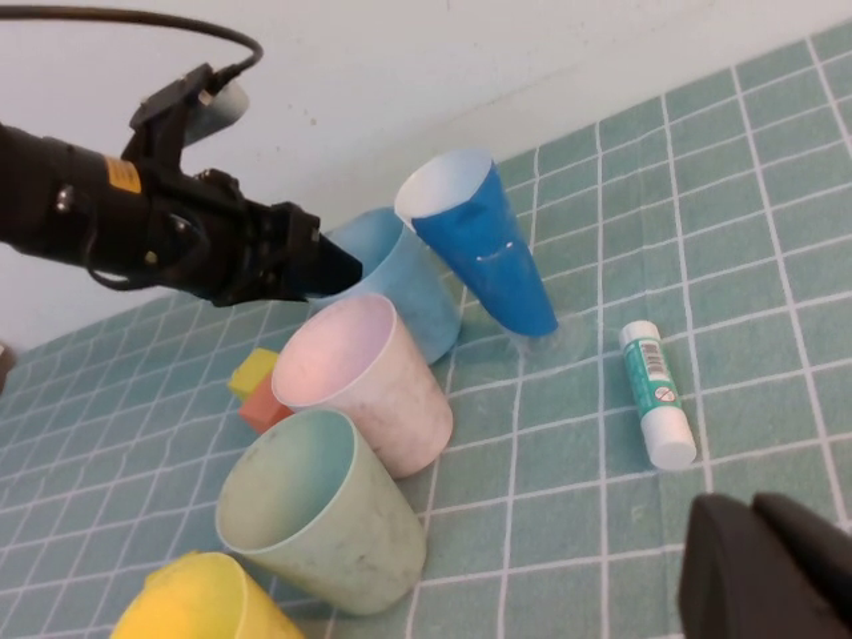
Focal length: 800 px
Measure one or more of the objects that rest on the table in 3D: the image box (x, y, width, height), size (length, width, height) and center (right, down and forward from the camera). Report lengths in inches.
1. white glue stick: [619, 321, 77, 149]; [3.1, 0.8, 0.8]; [4.4, 1.4, 15.4] in
2. green cup: [216, 409, 210, 206]; [3.0, 2.8, 3.4]; [-1.7, 4.0, 15.5] in

